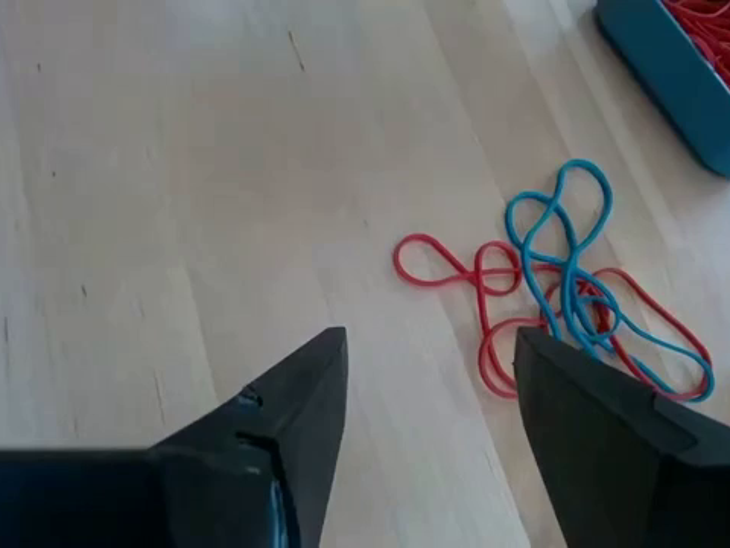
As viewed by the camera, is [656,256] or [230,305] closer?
[230,305]

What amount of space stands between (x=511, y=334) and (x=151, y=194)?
155 mm

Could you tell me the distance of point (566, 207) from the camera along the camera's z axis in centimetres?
23.6

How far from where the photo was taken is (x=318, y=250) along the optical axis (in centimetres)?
20.0

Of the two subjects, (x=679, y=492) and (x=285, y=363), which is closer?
(x=679, y=492)

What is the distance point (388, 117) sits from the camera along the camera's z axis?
0.229 meters

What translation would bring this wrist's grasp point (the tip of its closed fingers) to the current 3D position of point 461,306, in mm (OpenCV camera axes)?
(26, -5, 97)

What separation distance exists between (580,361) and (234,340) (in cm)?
12.9

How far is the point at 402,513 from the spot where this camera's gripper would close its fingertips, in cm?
9.2

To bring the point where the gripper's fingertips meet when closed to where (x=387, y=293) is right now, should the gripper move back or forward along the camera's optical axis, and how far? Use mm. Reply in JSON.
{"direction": "forward", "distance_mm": 91}

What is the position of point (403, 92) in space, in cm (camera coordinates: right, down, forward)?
(1.9, -8.7, 23.7)

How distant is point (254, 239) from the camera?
0.195 m

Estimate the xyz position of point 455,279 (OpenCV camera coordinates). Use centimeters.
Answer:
(3.8, 0.2, 20.8)

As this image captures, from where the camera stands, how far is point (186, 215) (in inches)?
7.58

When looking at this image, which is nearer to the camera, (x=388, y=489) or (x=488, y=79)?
(x=388, y=489)

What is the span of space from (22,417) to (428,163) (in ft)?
0.591

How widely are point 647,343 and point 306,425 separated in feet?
0.666

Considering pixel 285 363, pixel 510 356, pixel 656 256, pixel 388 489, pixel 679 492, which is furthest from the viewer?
pixel 656 256

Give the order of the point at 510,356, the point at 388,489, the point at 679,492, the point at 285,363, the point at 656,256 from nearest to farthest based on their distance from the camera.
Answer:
1. the point at 679,492
2. the point at 285,363
3. the point at 388,489
4. the point at 510,356
5. the point at 656,256

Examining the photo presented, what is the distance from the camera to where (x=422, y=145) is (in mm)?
229

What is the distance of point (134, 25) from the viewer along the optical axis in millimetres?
216

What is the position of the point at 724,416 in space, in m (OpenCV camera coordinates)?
(0.163, 0.064, 0.216)

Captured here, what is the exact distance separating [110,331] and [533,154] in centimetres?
20.0

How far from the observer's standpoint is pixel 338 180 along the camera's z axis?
213 mm

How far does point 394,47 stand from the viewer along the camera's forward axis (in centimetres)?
24.5

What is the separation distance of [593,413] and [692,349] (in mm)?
192

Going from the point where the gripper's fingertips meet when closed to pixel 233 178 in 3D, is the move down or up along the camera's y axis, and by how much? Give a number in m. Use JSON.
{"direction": "up", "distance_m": 0.057}
